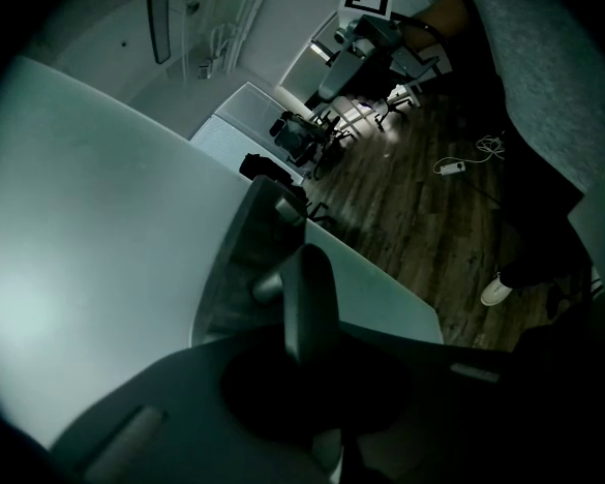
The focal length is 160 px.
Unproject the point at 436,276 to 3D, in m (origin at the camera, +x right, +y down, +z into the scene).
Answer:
(0.793, 0.205, 0.727)

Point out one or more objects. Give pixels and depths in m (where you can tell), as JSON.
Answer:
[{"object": "wooden floor", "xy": [417, 188], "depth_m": 1.055}, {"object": "handle bar", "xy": [311, 305]}]

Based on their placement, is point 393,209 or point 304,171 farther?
point 304,171

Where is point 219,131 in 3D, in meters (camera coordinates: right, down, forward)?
(-1.502, -1.971, 2.296)

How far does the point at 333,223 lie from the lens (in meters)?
1.772

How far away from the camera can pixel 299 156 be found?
2.663 metres

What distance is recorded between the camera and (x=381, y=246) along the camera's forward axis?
1.145 m

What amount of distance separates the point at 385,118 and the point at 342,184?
1335 mm

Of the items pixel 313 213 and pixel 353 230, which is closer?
pixel 353 230

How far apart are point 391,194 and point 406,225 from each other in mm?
387

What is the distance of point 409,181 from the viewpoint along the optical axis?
1.146 metres

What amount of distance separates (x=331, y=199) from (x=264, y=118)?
2305 millimetres

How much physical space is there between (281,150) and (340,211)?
2080 millimetres

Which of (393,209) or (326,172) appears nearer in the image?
(393,209)

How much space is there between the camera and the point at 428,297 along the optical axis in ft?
2.362

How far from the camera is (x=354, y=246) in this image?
137.8 cm

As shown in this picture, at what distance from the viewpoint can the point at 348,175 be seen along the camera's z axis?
6.452ft

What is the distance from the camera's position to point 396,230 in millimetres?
1085
